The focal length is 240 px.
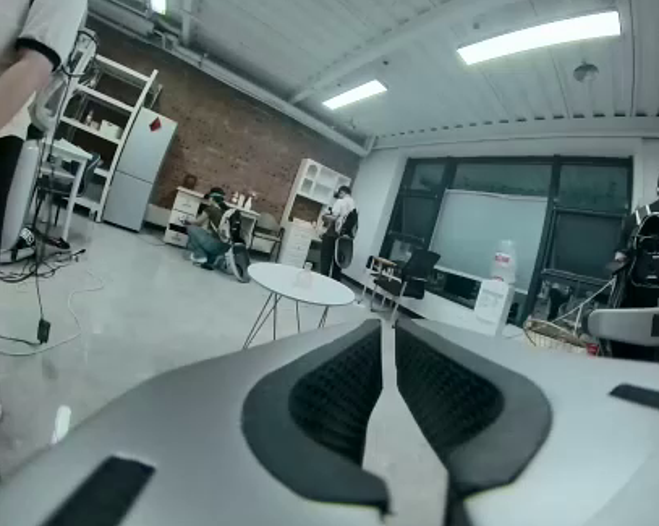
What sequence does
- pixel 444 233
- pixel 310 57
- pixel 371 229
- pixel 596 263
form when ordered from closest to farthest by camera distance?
pixel 596 263 < pixel 310 57 < pixel 444 233 < pixel 371 229

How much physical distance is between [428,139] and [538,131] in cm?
173.5

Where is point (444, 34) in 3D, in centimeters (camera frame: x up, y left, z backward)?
(197.7, -93.2, -136.0)

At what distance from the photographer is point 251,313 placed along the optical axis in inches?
86.38

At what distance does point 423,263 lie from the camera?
2918 millimetres

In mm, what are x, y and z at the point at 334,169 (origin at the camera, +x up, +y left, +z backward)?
(1856, -53, -4636)

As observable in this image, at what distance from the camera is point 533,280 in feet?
7.340

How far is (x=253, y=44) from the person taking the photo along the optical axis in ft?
8.087

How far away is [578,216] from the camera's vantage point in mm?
1829

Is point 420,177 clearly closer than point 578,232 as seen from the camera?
No

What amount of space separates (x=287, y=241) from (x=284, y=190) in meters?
1.033

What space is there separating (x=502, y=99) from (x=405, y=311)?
3145 mm

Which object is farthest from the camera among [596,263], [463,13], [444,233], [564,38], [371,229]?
[371,229]

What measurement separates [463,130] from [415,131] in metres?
0.963

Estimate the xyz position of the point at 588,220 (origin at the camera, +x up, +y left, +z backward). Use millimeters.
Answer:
(291, -2814, -1738)

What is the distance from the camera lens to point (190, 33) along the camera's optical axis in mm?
2301

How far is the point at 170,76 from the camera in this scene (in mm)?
2780

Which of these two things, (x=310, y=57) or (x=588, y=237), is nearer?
(x=588, y=237)

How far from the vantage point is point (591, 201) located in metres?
1.708

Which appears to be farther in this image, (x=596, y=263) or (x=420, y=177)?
(x=420, y=177)

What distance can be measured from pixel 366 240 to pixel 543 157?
3111 mm

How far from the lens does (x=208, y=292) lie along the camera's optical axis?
226.7 centimetres

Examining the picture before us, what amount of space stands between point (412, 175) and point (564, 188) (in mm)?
2586
